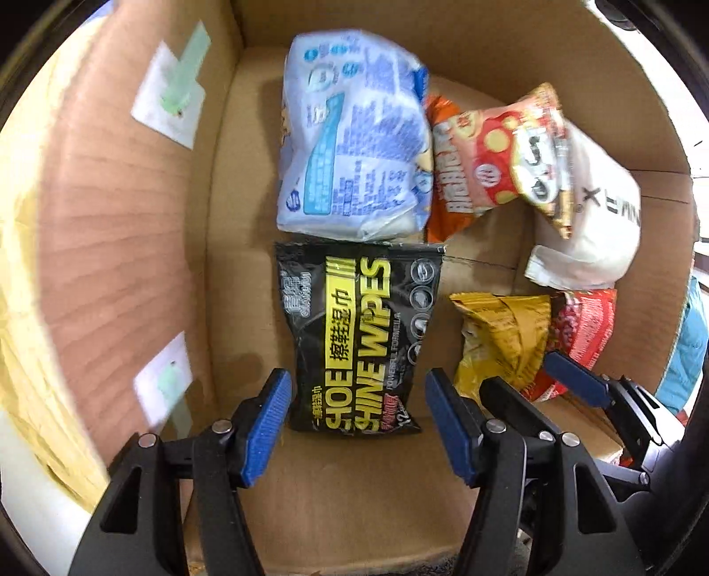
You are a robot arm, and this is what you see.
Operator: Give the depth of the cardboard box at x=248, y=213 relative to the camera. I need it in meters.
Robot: 0.13 meters.
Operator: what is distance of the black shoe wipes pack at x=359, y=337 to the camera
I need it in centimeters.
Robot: 13 centimeters.
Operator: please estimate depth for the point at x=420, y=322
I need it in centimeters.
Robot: 13 centimeters.
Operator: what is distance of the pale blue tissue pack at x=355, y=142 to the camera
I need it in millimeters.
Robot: 84 millimeters.
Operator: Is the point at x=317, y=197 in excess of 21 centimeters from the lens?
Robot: No.
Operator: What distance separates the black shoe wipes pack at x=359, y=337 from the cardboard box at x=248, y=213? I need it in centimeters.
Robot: 8 centimeters.
